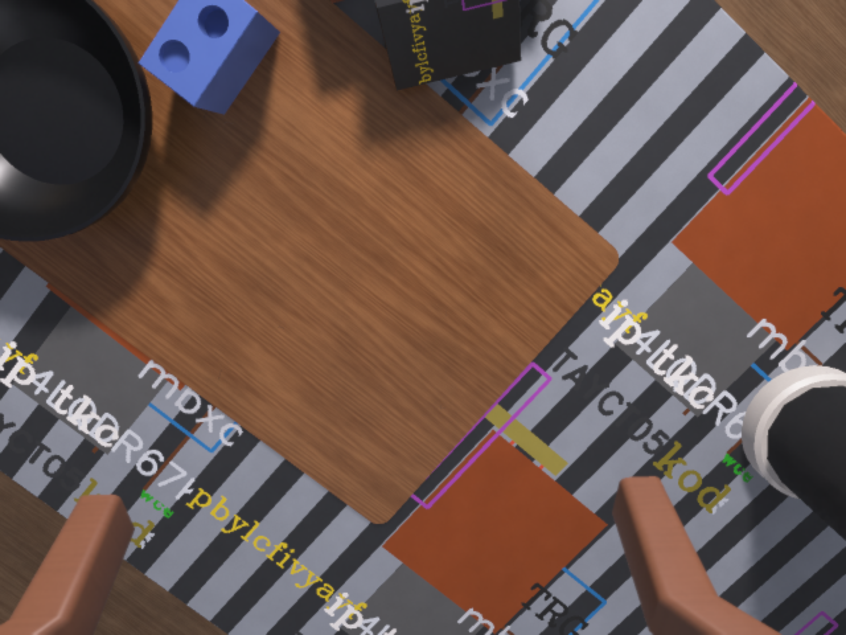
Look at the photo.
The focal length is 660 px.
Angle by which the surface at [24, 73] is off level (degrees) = 0
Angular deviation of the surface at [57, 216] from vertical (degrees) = 42
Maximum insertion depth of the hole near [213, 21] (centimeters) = 1
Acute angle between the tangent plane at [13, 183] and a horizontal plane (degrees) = 33
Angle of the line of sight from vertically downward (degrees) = 13
